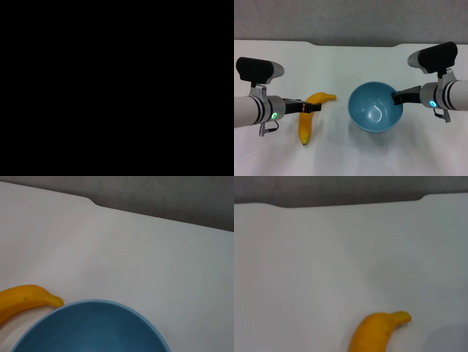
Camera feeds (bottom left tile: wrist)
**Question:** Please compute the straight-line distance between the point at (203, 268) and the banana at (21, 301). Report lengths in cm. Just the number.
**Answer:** 30.6

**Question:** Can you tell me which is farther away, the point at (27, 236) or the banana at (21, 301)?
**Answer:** point at (27, 236)

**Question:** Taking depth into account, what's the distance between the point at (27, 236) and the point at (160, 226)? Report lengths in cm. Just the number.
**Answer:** 29.9

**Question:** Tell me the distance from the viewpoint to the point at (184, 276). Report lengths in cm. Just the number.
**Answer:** 38.6

